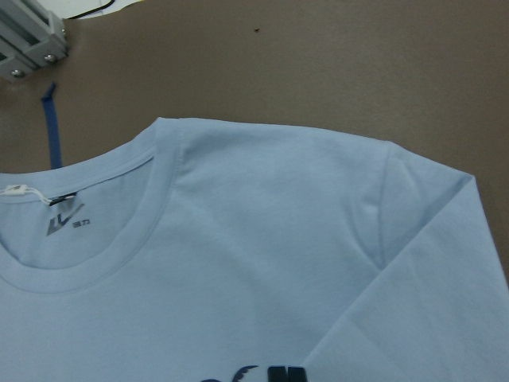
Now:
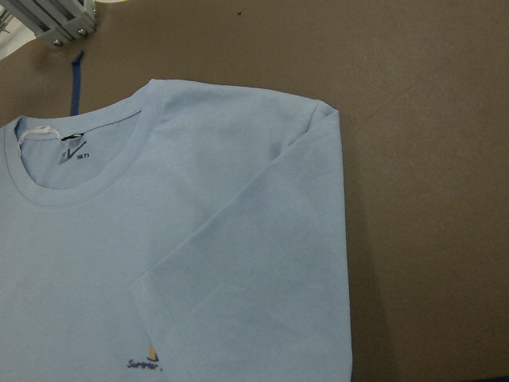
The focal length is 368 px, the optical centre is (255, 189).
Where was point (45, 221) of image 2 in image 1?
[44, 314]
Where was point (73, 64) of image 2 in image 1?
[44, 100]
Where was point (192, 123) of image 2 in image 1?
[225, 174]
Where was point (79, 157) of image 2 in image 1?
[76, 224]
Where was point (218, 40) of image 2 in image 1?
[237, 66]
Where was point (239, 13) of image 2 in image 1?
[257, 31]
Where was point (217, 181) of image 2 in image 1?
[273, 247]
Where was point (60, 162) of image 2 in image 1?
[49, 232]
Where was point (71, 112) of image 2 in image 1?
[52, 164]
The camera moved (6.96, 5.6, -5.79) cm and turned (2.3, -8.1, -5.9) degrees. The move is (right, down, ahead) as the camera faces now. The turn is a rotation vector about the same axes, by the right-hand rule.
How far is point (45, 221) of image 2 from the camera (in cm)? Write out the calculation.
Same point in image 1: (44, 314)
Lens distortion: small
Without the rotation = (44, 314) rotated by (-2.3, 8.1, 5.9) degrees = (95, 303)
Shift in y = 303 - 221 = 82 px
Pixels from centre = 303 - 189 = 114 px
Depth = (focal length × move down - pixels from centre × move ahead) / shift = (368 × 5.6 - 114 × (-5.79)) / 82 = (2060.8 - (-660.06)) / 82 = 2720.86 / 82 = 33.2 cm
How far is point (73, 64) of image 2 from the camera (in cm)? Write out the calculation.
Same point in image 1: (44, 100)
Lens distortion: small
Without the rotation = (44, 100) rotated by (-2.3, 8.1, 5.9) degrees = (118, 104)
Shift in x = 118 - 73 = 45 px
Pixels from centre = 118 - 255 = -137 px
Depth = (focal length × move right - pixels from centre × move ahead) / shift = (368 × 6.96 - (-137) × (-5.79)) / 45 = (2561.28 - 793.23) / 45 = 1768.05 / 45 = 39.3 cm
